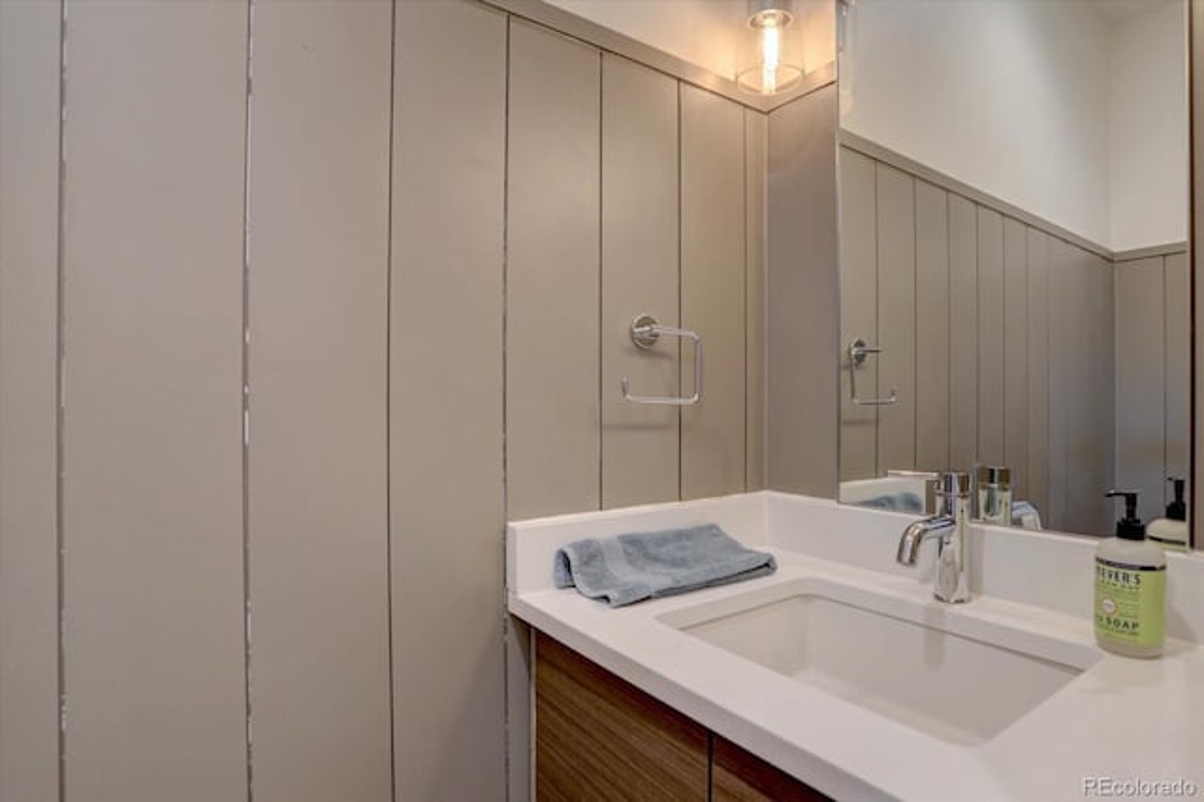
Question: What's the actual width across the soap dispenser at 1129,588? Use a full sentence.
Answer: The soap dispenser at 1129,588 has a width of 2.8 inches.

Question: Can you estimate how far the soap dispenser at 1129,588 is from the folded blue towel at 657,563? Use a full sentence.
Answer: Taking depth into account, the folded blue towel at 657,563 and the soap dispenser at 1129,588 are 21.4 inches apart.

Question: what length is the soap dispenser at 1129,588
Use a full sentence.
Answer: The longest visible dimension of the soap dispenser at 1129,588 is 6.7 inches.

Question: Which is nearest the camera out of the folded blue towel at 657,563 and the soap dispenser at 1129,588? Use a full sentence.
Answer: Between the folded blue towel at 657,563 and the soap dispenser at 1129,588, the one more in the foreground is the soap dispenser.

